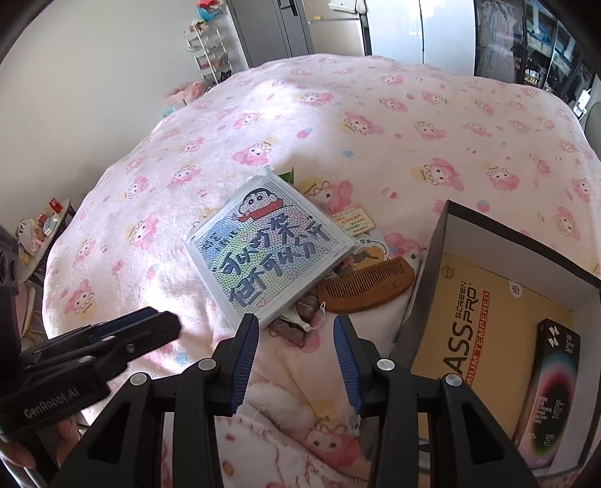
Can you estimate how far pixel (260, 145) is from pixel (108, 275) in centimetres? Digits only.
40.5
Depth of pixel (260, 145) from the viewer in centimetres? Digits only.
46.9
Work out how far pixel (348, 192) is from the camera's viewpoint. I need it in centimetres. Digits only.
34.9
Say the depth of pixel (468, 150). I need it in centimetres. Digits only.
37.8
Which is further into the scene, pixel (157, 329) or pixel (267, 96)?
pixel (267, 96)
